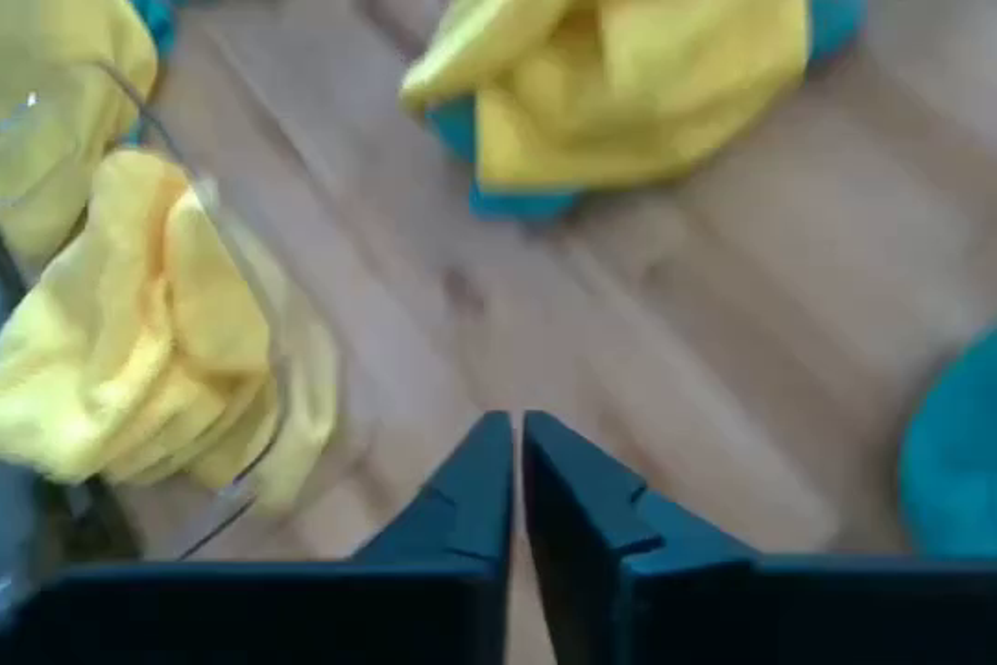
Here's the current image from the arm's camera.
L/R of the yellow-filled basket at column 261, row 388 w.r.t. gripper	left
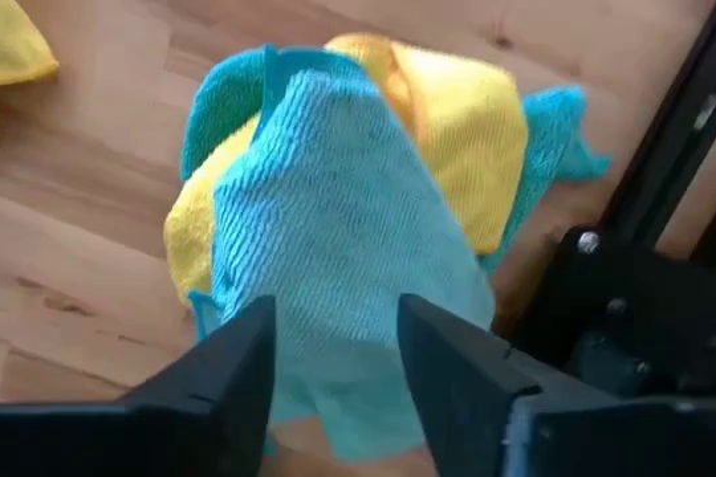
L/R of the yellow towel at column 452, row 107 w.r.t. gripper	right
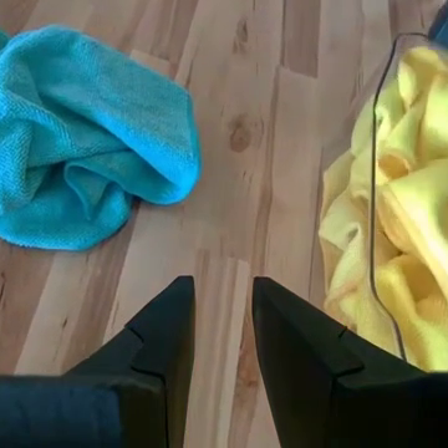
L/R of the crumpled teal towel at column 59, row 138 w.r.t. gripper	left
